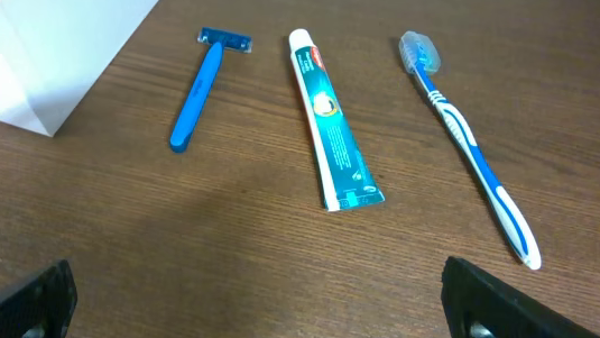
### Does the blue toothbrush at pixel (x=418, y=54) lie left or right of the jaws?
right

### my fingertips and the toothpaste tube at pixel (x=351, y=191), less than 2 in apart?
no

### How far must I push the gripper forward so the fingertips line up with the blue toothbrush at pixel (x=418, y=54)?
21.9 cm

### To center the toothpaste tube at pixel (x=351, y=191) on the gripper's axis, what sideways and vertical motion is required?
right: 6.0 cm / down: 4.3 cm

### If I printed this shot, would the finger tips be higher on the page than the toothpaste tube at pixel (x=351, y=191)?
no

